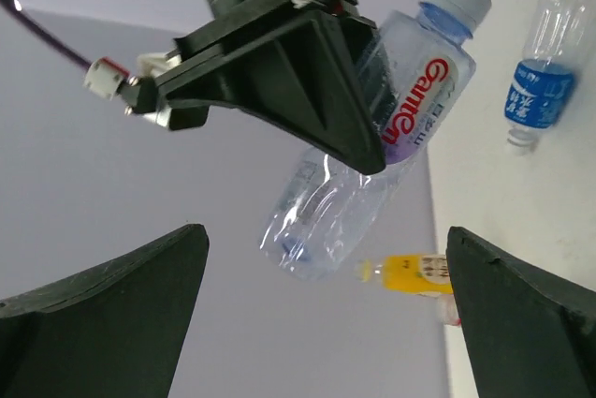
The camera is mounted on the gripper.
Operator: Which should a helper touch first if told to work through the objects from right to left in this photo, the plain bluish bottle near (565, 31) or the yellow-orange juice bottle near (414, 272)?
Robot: the plain bluish bottle
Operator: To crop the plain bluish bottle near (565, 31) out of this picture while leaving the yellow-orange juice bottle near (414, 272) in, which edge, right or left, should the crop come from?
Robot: right
